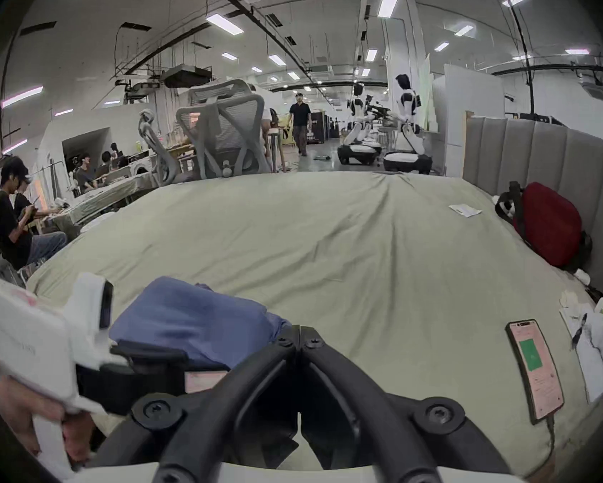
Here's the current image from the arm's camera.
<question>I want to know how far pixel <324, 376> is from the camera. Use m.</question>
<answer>0.067</answer>
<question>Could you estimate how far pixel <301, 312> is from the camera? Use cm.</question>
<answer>27.1</answer>
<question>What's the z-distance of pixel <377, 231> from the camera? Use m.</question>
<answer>0.440</answer>
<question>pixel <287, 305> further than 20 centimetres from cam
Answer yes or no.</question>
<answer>Yes</answer>
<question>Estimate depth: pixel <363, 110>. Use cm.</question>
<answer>295.0</answer>
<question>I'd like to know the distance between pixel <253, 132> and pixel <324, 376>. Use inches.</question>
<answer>48.4</answer>
